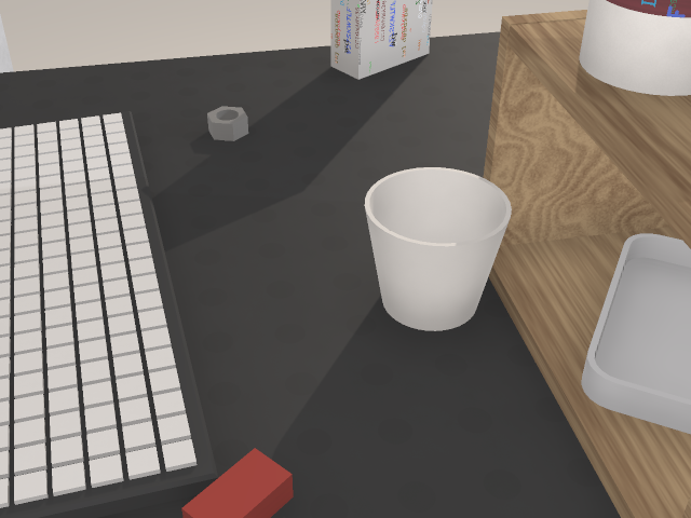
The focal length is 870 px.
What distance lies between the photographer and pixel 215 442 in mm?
482

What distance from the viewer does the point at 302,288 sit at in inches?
23.41

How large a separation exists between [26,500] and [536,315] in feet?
1.04

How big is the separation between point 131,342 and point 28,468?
0.341 ft

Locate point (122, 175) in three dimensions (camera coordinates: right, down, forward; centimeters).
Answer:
(-17.6, -6.6, 68.2)

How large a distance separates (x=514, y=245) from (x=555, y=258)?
0.03 m

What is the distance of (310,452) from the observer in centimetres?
47.8

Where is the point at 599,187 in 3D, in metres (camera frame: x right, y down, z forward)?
(0.173, -0.049, 0.602)

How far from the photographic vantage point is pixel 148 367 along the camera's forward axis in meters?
0.51

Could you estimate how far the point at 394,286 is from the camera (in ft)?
1.79

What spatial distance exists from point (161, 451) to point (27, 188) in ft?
0.98

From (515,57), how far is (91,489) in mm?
345

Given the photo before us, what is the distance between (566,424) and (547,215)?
0.545 ft

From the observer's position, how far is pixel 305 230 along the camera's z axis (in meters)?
0.65

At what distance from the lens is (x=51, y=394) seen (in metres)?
0.49

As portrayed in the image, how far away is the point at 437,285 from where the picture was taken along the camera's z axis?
0.53 meters

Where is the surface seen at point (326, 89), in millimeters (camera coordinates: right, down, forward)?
(-18, -165, 847)

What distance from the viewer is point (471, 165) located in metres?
0.73
